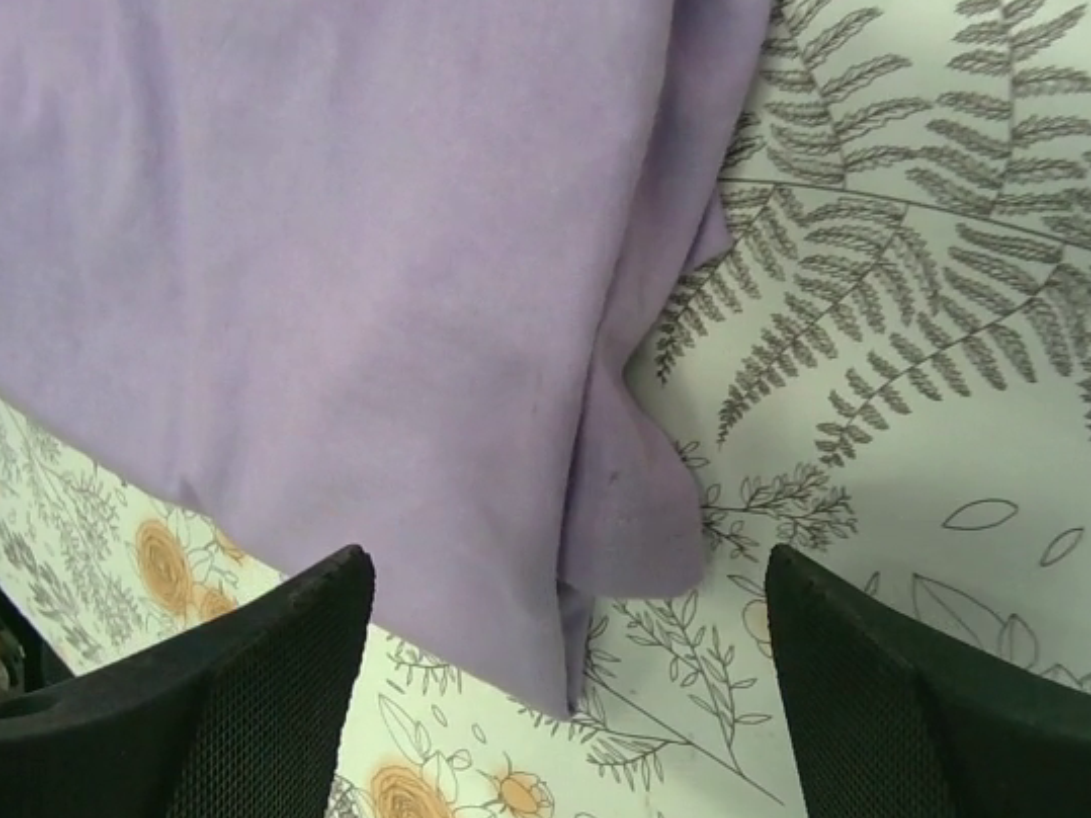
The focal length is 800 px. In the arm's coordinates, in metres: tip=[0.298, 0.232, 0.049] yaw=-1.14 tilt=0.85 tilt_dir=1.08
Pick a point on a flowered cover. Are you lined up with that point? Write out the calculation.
Flowered cover: pixel (940, 379)
Going straight down, the gripper lands at: (619, 536)
Error right in the picture ~ 0.056 m
Error up in the picture ~ 0.035 m
Picture right, in the arm's axes = (cos(yaw), sin(yaw)) = (cos(-1.14), sin(-1.14)) = (0.418, -0.909)
Picture up, in the arm's axes = (-sin(yaw), cos(yaw)) = (0.909, 0.418)
Move = error right * picture right + error up * picture up = 0.056 * (0.418, -0.909) + 0.035 * (0.909, 0.418) = (0.055, -0.036) m
Target = tip + move = (0.298, 0.232) + (0.055, -0.036) = (0.353, 0.196) m
Length of the move = sqrt(0.055**2 + (-0.036)**2) = 0.066 m
Lined up (within 0.02 m)? 0.066 >= 0.02, so no
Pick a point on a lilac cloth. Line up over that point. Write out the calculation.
Lilac cloth: pixel (318, 243)
Going straight down, the gripper lands at: (619, 536)
Error right in the picture ~ -0.078 m
Error up in the picture ~ 0.060 m
Picture right, in the arm's axes = (cos(yaw), sin(yaw)) = (cos(-1.14), sin(-1.14)) = (0.418, -0.909)
Picture up, in the arm's axes = (-sin(yaw), cos(yaw)) = (0.909, 0.418)
Move = error right * picture right + error up * picture up = -0.078 * (0.418, -0.909) + 0.060 * (0.909, 0.418) = (0.022, 0.096) m
Target = tip + move = (0.298, 0.232) + (0.022, 0.096) = (0.320, 0.328) m
Length of the move = sqrt(0.022**2 + 0.096**2) = 0.098 m
Lined up already (within 0.02 m)? 0.098 >= 0.02, so no
